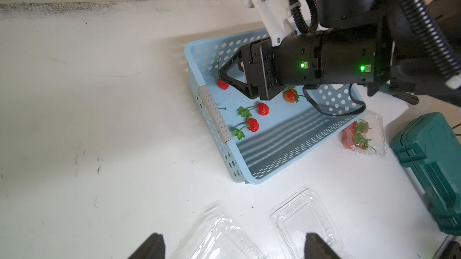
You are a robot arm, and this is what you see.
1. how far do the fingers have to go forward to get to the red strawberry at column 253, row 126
25.4 centimeters
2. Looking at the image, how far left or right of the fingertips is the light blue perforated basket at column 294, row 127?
right by 12.4 centimeters
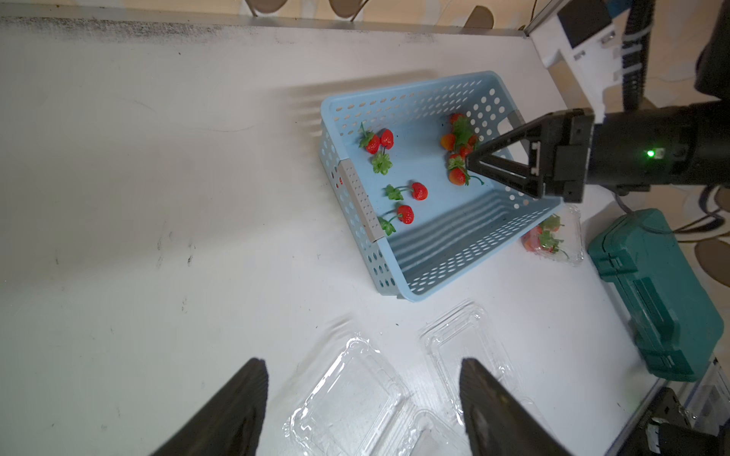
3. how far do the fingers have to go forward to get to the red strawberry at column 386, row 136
30.4 centimeters
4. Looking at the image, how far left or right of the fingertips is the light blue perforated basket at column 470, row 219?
right by 16.2 centimeters
